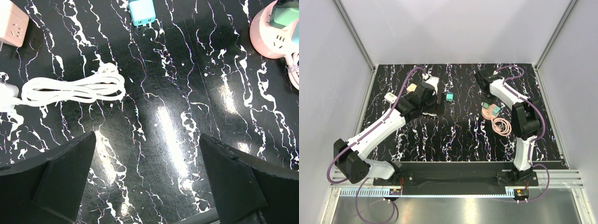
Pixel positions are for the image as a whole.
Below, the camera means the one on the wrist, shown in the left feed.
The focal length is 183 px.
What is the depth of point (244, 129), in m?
0.36
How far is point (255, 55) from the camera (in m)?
0.36
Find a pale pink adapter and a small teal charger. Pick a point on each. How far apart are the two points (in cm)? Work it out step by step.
Pale pink adapter: at (11, 28), depth: about 28.4 cm
Small teal charger: at (142, 12), depth: about 31.2 cm
Gap in the image plane: about 20.8 cm
Depth gap = 31.2 - 28.4 = 2.8 cm
Distance = sqrt(gap in the image plane^2 + depth gap^2) = sqrt(20.8^2 + 2.8^2) = 21.0 cm
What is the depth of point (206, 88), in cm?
35.1
